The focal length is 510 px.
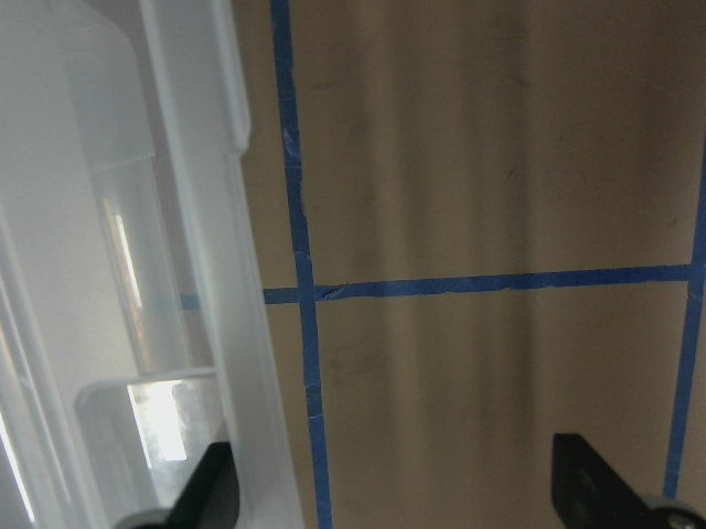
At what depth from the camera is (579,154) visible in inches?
11.49

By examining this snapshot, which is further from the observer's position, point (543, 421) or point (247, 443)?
point (543, 421)

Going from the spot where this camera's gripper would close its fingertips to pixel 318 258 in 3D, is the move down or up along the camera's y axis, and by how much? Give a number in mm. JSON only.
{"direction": "up", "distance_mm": 61}

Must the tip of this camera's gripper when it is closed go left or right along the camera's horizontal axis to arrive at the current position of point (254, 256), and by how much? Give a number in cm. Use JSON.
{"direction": "left", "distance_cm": 7.1}

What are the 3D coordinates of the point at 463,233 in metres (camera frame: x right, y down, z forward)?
(0.064, -0.019, 0.304)

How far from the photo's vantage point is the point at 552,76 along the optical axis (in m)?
0.28

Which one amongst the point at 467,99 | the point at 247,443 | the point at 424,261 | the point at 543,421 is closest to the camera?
the point at 247,443

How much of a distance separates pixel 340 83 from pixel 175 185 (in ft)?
0.36

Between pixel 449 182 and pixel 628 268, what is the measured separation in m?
0.12

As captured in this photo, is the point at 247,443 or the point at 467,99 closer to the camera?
the point at 247,443

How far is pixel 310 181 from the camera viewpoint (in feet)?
0.97

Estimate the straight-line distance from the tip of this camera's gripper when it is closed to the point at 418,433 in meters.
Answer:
0.19

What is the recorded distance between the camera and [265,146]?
11.45 inches

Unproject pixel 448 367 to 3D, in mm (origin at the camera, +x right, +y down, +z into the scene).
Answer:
(59, 66, 327)

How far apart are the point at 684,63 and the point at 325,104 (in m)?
0.20

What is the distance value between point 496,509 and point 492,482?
2.3cm

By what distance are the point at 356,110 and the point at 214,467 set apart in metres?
0.21

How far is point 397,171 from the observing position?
0.967 feet

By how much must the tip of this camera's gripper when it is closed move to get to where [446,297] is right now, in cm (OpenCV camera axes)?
(4.4, -3.8, 15.4)

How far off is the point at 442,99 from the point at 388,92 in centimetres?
3.0

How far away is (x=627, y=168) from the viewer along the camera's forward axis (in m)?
0.29

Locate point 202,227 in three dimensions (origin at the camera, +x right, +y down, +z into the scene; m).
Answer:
(-0.059, -0.014, 0.198)

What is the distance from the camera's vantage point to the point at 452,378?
0.33 meters

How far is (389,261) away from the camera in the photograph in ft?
1.01

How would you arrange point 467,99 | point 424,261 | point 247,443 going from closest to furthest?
1. point 247,443
2. point 467,99
3. point 424,261

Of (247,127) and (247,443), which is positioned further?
(247,127)

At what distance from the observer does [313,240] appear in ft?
1.00
